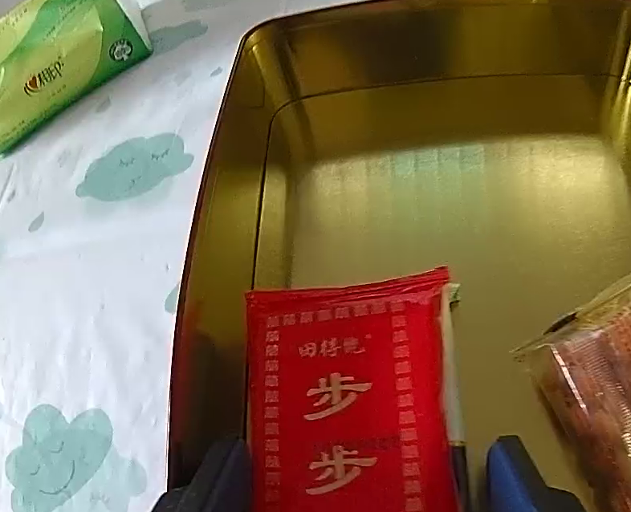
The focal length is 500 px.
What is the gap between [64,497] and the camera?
0.535 feet

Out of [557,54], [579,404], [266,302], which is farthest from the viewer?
[557,54]

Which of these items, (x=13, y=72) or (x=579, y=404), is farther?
(x=13, y=72)

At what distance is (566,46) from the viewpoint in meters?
0.187

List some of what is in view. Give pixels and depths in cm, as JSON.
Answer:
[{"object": "red snack packet", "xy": [360, 465], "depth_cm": 11.4}, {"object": "green tissue pack", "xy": [59, 58], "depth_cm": 27.1}]

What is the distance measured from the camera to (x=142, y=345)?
188 mm

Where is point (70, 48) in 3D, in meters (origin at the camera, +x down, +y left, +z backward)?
(-0.136, 0.158, -0.270)

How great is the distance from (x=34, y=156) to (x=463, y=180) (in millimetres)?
265

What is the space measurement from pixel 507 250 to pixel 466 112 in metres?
0.073

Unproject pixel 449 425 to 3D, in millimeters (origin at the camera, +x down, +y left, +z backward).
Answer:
(44, -34, -119)

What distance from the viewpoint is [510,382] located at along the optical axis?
0.145 meters

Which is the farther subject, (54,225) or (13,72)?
(13,72)

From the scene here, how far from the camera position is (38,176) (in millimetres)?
271

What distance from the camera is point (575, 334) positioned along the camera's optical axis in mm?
127

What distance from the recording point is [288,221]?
0.197 meters

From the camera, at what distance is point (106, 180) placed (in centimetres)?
24.5

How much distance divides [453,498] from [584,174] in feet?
0.454
